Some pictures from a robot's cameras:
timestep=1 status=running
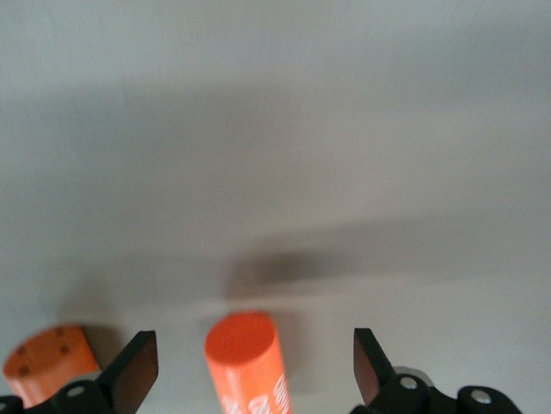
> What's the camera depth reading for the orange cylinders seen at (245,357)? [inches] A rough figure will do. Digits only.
8
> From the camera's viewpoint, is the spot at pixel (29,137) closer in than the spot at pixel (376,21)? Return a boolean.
False
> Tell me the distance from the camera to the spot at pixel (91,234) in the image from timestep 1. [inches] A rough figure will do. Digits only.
8
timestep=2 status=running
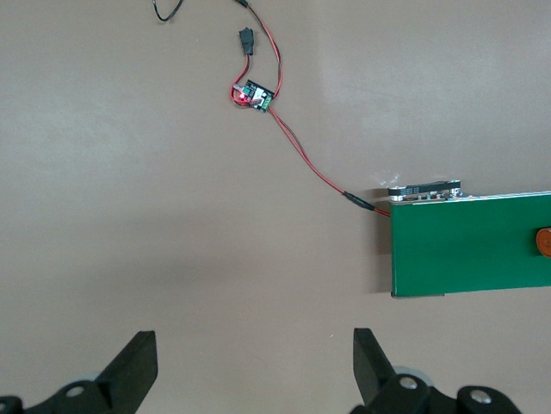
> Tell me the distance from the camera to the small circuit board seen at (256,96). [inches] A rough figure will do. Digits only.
21
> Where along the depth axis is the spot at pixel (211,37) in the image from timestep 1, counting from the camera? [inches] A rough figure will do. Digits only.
6
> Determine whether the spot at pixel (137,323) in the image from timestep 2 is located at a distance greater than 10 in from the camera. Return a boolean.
True
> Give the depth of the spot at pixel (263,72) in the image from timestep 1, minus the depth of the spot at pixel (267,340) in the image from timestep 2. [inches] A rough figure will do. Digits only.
-19
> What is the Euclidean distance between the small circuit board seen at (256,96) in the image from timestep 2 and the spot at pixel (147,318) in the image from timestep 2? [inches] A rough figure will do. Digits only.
18
